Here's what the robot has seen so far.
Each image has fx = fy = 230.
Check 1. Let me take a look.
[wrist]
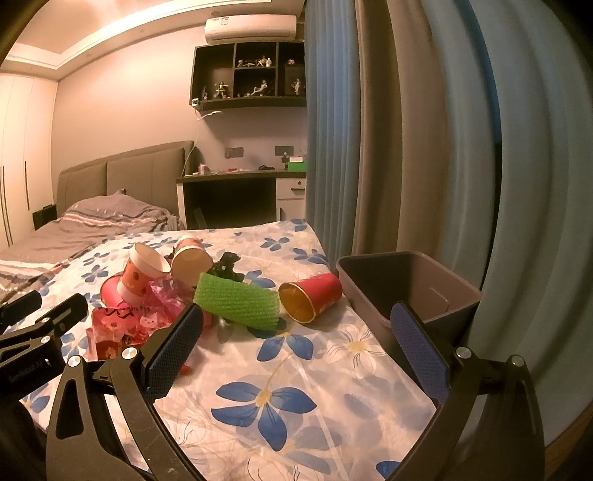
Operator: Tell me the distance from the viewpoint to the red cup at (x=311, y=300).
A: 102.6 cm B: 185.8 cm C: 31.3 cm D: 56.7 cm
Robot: C
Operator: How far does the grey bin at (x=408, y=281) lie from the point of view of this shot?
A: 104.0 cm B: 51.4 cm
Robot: B
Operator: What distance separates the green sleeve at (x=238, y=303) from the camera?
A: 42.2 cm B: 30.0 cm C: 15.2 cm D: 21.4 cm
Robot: B
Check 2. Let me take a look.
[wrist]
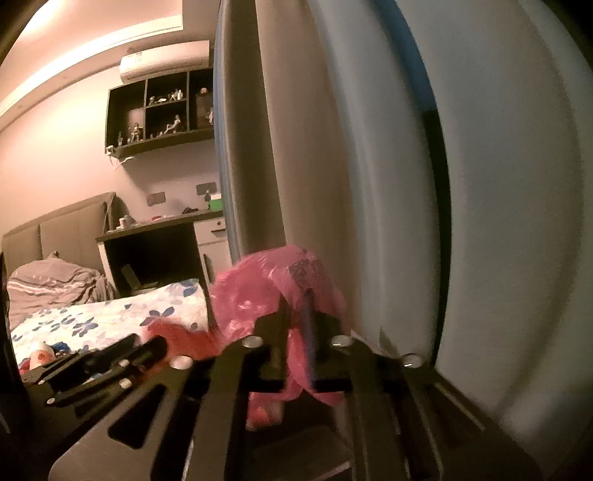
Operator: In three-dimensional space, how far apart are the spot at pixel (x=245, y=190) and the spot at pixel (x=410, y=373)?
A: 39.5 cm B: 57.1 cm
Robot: A
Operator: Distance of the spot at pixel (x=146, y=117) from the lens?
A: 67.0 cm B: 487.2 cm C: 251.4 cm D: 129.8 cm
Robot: D
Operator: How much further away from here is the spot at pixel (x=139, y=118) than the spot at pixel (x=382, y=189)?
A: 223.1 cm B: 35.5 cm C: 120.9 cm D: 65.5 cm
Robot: C
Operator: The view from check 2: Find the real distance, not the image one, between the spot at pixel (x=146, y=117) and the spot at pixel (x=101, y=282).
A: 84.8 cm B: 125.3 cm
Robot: B
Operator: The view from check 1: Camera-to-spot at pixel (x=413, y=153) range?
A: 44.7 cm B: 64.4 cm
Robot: A
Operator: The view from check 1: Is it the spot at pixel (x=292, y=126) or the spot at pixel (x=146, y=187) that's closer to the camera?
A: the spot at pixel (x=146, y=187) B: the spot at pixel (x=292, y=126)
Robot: A
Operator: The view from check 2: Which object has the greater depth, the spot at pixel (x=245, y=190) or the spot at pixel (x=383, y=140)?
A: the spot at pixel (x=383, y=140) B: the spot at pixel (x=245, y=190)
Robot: B
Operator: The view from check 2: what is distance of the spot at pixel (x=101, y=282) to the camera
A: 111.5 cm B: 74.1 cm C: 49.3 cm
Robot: A
